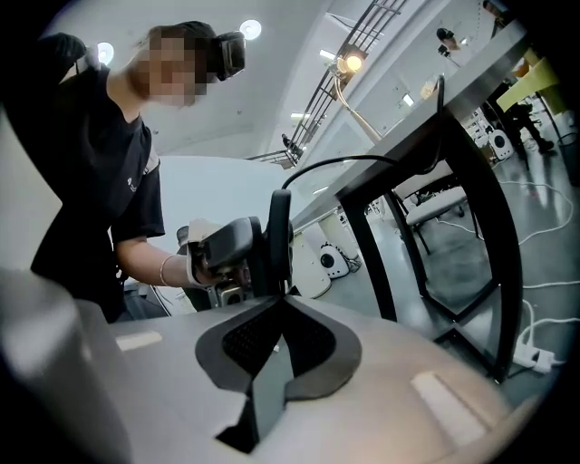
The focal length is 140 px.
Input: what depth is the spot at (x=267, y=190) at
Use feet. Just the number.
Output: 7.2
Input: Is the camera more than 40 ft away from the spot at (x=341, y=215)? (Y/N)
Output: N
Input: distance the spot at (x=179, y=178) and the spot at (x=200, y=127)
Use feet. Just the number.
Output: 13.6
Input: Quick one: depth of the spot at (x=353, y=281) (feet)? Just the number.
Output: 4.2
